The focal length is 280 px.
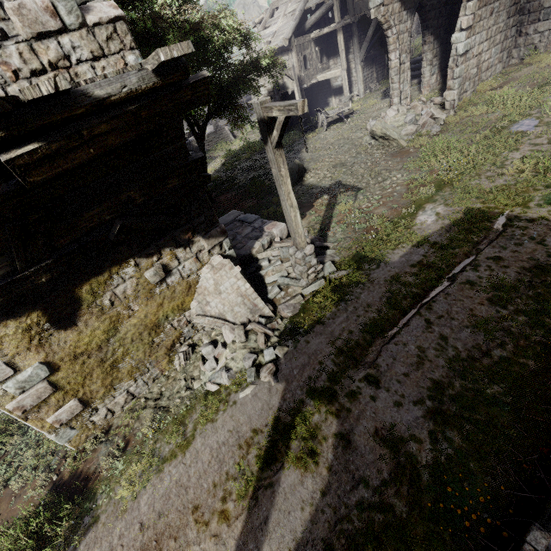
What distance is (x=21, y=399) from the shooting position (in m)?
5.63

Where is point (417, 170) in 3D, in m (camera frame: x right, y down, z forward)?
(5.45, -4.06, 10.59)

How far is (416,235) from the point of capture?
25.2 ft

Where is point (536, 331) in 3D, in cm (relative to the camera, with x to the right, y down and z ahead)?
(477, 101, 503)

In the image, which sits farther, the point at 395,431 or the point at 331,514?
the point at 395,431

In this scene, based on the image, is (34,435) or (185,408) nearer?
(185,408)

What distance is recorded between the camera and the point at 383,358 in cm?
566

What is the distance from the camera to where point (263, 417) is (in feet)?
18.4

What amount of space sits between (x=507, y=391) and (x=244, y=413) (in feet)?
15.5

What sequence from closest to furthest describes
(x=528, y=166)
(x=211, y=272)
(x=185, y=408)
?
(x=185, y=408) → (x=211, y=272) → (x=528, y=166)

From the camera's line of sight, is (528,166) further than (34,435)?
Yes

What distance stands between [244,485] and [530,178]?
10607mm

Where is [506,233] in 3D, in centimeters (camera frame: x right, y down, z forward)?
(571, -103, 681)

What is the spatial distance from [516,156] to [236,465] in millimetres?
11761

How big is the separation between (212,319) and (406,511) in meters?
5.47

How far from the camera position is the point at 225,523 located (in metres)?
4.54

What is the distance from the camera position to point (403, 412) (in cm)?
479

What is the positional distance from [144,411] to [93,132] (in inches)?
251

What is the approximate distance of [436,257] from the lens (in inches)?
278

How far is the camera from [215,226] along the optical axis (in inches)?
287

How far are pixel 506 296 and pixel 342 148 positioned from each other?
40.0 feet

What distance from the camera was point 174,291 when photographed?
7.09m

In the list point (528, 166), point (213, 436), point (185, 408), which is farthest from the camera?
point (528, 166)
